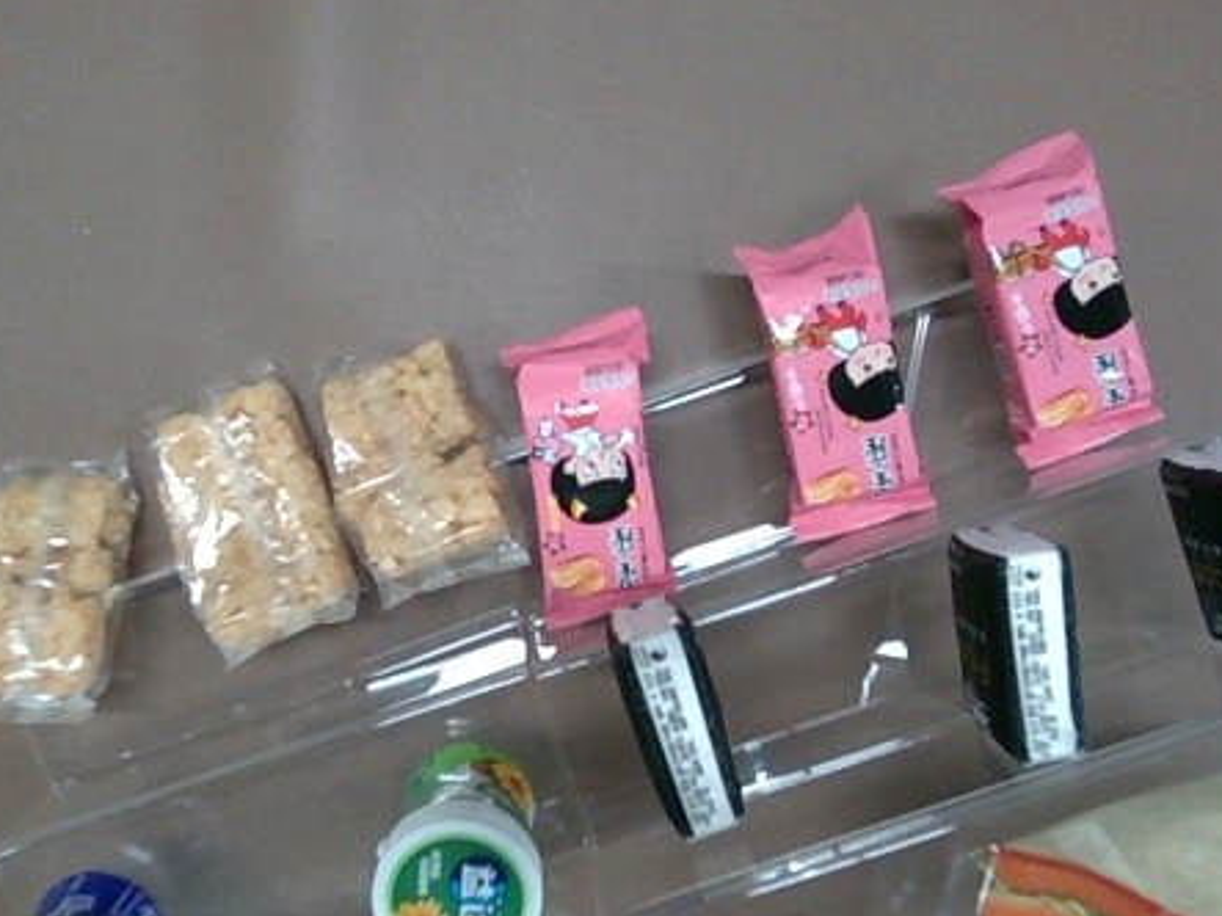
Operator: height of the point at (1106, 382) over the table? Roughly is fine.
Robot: Its height is 65 millimeters.
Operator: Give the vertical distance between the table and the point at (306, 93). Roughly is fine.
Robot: Its height is 0 millimeters.
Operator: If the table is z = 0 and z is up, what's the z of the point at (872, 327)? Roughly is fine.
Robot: It's 67 millimeters up.
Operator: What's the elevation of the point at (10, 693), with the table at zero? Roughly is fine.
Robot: Its height is 55 millimeters.
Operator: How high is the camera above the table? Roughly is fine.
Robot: The camera is at 490 millimeters.
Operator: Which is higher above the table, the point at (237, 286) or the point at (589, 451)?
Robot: It's the point at (589, 451).
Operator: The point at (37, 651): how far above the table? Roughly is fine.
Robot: It's 54 millimeters up.
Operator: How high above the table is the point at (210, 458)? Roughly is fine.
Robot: It's 25 millimeters up.
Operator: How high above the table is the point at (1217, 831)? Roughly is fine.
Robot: Its height is 181 millimeters.
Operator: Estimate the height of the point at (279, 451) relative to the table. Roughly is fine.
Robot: It's 34 millimeters up.
